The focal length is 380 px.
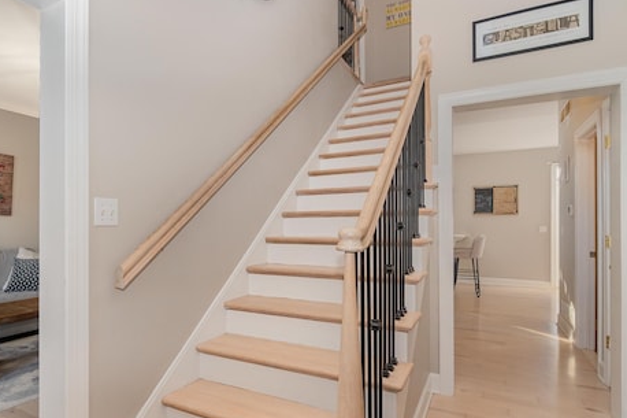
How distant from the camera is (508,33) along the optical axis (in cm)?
279

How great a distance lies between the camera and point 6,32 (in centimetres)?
291

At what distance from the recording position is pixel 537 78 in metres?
2.68

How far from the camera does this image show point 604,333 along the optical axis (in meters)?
2.96

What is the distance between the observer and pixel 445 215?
2.78 m

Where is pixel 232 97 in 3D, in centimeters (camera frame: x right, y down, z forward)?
(-51, -66, 231)

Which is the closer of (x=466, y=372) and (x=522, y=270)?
(x=466, y=372)

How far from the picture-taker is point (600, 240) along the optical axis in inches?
120

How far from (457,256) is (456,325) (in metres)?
2.62

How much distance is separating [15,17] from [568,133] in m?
5.15

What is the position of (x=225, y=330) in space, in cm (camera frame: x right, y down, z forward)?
(-51, 70, 209)

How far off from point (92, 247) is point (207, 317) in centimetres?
81

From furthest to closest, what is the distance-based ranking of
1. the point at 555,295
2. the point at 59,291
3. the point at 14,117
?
the point at 555,295 → the point at 14,117 → the point at 59,291

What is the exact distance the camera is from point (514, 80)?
2.74 m

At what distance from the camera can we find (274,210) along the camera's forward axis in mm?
2758

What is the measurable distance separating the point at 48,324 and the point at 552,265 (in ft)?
27.7

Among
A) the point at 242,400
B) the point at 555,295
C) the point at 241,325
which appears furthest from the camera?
the point at 555,295

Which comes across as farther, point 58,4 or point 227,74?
point 227,74

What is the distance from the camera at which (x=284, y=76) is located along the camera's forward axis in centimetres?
296

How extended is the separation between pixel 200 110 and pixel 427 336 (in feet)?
6.42

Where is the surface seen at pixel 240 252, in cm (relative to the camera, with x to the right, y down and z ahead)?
(-47, 28, 235)

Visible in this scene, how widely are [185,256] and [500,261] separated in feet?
25.1

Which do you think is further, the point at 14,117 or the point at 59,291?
the point at 14,117
